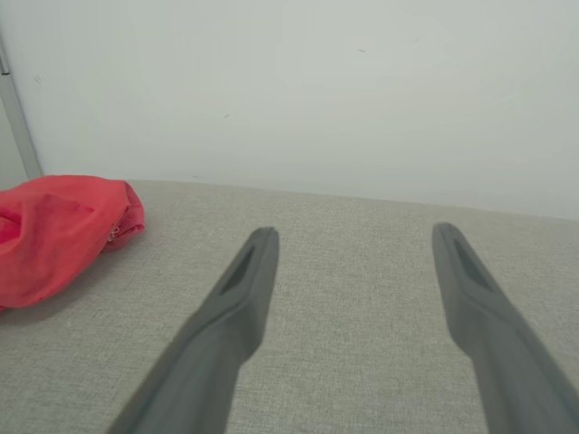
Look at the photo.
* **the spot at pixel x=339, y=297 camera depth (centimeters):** 31.0
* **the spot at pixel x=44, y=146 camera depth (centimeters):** 76.0
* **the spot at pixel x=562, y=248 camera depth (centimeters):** 36.7
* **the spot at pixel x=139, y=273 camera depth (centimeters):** 35.0
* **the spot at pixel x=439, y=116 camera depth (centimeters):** 57.5
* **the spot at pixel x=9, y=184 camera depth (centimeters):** 72.9
